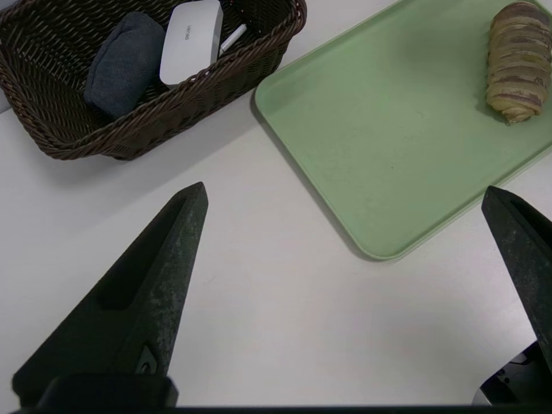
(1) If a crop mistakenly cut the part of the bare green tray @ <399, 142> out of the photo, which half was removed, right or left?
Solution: right
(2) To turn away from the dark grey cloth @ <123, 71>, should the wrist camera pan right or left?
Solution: right
